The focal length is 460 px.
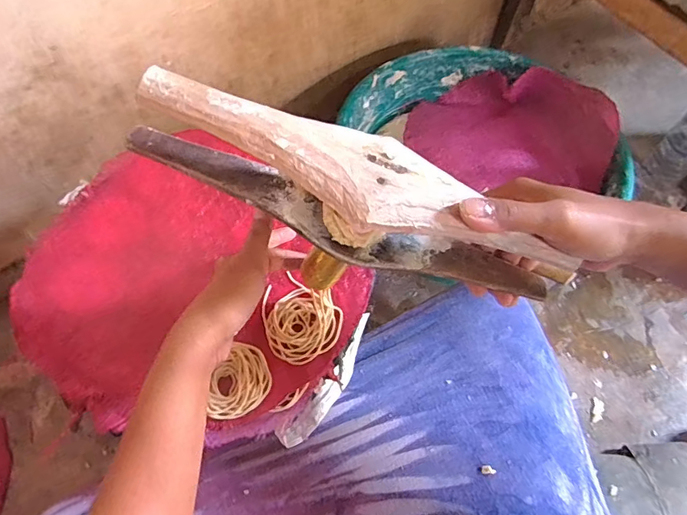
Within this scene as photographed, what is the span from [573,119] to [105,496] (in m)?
0.823

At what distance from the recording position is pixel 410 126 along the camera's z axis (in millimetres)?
840

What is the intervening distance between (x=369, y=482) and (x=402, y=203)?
308 millimetres

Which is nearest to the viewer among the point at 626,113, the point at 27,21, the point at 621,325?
the point at 27,21

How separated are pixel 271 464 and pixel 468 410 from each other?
0.681ft

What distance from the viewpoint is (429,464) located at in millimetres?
460

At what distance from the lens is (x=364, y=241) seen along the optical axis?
32.8 centimetres

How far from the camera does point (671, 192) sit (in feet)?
2.430

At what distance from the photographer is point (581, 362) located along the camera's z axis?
71.7 cm

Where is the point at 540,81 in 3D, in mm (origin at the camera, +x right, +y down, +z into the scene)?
(336, -299, 790)

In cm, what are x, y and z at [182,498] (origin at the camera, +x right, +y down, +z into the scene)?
(-10.8, 16.2, 31.1)

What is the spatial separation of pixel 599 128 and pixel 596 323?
0.313 metres

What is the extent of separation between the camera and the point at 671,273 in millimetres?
316

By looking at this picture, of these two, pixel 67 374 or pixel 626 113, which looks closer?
pixel 67 374

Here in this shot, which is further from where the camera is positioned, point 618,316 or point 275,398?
point 618,316

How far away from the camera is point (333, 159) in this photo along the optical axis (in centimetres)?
27.8

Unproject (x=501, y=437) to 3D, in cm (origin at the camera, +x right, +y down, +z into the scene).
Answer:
(15.7, 18.0, 46.4)

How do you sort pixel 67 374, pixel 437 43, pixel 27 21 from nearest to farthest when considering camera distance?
pixel 67 374 < pixel 27 21 < pixel 437 43

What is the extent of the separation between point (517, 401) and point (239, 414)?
0.279 m

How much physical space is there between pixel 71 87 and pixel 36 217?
214 mm

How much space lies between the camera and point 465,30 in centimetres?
95.2

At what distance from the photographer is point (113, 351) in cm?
43.9

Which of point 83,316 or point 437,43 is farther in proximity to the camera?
point 437,43
